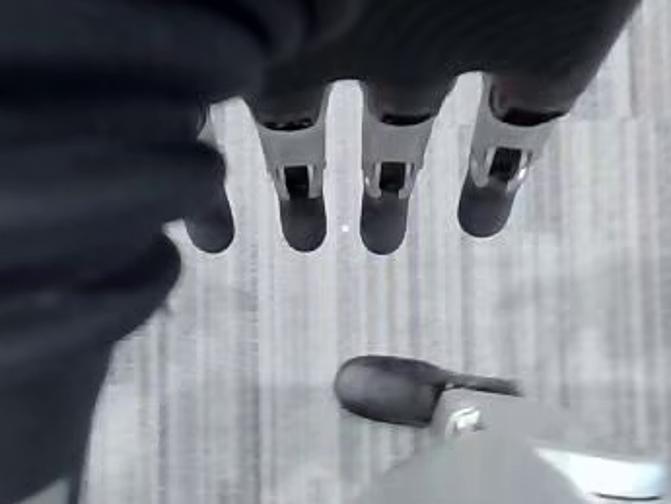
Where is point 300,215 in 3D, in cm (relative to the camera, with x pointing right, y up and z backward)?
(-1.1, 1.1, -18.5)

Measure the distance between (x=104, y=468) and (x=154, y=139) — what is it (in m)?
0.68

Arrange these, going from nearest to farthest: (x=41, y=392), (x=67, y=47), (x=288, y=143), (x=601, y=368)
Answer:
(x=67, y=47)
(x=41, y=392)
(x=288, y=143)
(x=601, y=368)

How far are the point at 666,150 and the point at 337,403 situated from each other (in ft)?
1.38

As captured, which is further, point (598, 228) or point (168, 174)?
point (598, 228)

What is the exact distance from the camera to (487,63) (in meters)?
0.10

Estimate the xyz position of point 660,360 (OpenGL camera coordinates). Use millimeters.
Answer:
(326, -112, -639)

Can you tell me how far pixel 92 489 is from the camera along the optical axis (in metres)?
0.64

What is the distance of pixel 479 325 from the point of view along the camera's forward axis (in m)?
0.64

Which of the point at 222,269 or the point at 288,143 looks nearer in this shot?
the point at 288,143

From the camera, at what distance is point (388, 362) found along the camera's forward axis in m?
0.61

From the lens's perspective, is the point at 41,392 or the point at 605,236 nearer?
the point at 41,392

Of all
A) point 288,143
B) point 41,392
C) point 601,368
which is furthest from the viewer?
point 601,368

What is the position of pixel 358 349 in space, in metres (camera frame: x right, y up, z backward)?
(0.024, -0.102, -0.640)

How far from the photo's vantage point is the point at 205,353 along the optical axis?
648mm

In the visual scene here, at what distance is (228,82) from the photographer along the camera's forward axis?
71 mm

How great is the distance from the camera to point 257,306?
649 mm

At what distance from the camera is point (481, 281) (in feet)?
2.12

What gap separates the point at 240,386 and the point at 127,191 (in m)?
0.60

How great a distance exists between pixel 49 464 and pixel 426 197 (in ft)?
1.93

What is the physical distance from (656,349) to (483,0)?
0.64 metres

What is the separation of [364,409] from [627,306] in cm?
28.6

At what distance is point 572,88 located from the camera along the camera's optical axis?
0.387 ft
